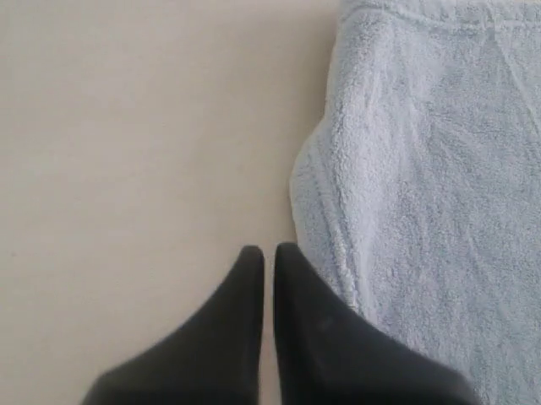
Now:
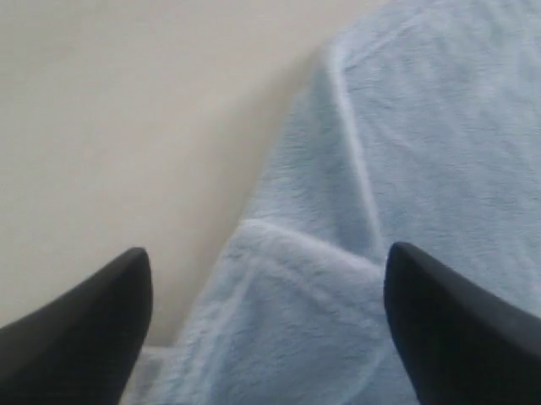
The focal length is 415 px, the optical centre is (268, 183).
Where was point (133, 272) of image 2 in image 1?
on the gripper
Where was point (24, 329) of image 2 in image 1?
on the gripper
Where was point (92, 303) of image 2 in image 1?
on the gripper
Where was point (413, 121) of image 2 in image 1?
out of view
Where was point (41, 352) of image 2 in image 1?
on the gripper
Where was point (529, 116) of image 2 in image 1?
out of view
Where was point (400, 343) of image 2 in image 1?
on the gripper
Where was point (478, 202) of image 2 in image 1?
out of view
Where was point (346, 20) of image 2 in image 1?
out of view
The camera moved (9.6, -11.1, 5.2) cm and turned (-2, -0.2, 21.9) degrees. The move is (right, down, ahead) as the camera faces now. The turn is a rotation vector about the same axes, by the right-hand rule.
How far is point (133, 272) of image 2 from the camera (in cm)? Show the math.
Same point in image 1: it moves with the camera, so can't triangulate
Estimated depth ~ 10.3 cm
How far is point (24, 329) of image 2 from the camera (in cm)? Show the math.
Same point in image 1: it moves with the camera, so can't triangulate
Estimated depth ~ 7.2 cm
